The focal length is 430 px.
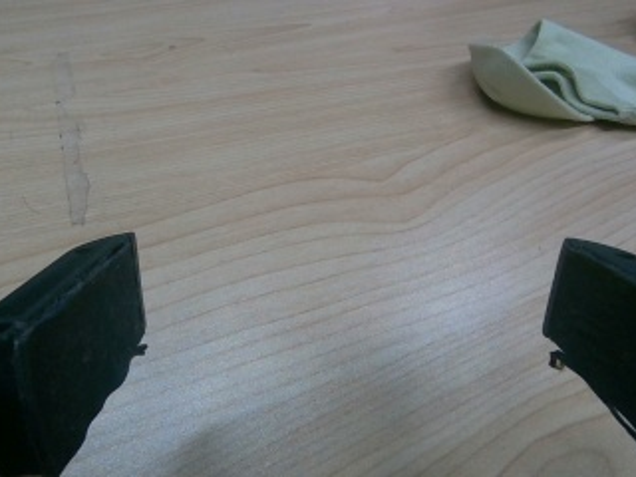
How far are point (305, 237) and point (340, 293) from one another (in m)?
0.028

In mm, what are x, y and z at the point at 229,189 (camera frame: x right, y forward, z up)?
(-36, 175, 20)

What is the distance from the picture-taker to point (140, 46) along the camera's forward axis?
26.1 centimetres

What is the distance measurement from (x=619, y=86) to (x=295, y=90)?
0.175 meters

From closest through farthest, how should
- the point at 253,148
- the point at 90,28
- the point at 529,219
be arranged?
the point at 529,219, the point at 253,148, the point at 90,28

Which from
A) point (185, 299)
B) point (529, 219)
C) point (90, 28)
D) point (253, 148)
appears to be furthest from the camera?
point (90, 28)

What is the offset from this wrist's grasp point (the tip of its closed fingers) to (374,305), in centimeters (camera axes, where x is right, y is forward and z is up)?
(1.2, 2.7, -1.4)

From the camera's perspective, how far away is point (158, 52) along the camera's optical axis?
256 millimetres

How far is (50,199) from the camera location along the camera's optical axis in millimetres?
166

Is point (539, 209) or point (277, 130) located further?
point (277, 130)

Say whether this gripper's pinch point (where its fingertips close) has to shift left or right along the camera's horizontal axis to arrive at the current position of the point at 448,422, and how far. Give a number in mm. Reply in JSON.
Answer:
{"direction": "right", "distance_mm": 29}

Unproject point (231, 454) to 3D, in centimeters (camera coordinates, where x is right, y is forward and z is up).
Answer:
(-2.2, 10.8, -5.4)

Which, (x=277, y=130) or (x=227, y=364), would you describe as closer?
(x=227, y=364)

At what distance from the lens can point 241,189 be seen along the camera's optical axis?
176 millimetres

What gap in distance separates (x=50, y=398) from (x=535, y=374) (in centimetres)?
12.3

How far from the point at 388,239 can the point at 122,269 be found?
0.336ft

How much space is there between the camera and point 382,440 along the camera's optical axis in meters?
0.112

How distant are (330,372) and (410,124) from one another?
0.455ft

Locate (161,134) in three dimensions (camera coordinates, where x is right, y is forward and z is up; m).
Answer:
(-0.073, 0.199, 0.049)

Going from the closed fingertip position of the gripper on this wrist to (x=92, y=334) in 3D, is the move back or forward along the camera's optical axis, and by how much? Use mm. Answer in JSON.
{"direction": "back", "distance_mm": 42}

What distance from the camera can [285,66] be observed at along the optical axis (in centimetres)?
25.1

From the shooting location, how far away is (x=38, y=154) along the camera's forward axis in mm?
185

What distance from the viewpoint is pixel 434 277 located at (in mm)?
150

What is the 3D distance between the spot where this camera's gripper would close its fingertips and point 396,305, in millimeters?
37

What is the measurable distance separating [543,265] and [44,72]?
267 mm

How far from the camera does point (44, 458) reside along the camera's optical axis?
60 millimetres
